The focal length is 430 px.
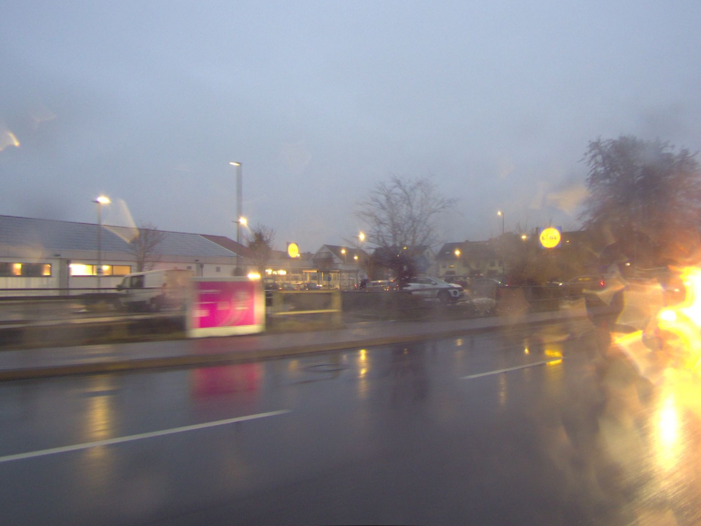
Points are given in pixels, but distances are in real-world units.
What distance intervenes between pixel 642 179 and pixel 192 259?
4632cm

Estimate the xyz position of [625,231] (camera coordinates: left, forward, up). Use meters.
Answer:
(-30.01, 45.53, 3.27)

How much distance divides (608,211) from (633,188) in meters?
3.39

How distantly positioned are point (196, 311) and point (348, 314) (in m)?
6.70

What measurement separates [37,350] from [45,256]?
31223 mm

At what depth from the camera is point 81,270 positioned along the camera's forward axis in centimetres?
3656

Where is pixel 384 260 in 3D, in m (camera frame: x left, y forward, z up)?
(-1.91, 23.68, 0.13)

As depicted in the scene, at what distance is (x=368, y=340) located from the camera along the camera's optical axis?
10.3 m

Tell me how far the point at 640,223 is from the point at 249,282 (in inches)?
1786

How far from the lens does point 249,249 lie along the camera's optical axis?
1413 inches

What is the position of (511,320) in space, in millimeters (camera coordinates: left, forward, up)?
(-5302, 13943, -1808)

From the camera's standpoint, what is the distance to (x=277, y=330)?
1112 cm

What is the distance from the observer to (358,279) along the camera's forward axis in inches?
1708

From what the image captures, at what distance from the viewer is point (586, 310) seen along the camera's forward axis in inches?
690

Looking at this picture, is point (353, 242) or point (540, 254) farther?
point (540, 254)

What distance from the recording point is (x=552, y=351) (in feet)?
26.4

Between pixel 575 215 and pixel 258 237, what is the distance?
34.6m

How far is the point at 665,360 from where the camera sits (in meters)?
6.83

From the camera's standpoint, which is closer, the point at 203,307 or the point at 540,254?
the point at 203,307

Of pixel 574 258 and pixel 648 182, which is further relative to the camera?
pixel 574 258

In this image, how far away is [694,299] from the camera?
26.6ft

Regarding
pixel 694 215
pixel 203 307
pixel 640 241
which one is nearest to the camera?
pixel 203 307

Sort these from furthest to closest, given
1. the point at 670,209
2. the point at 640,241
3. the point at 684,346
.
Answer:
1. the point at 670,209
2. the point at 640,241
3. the point at 684,346
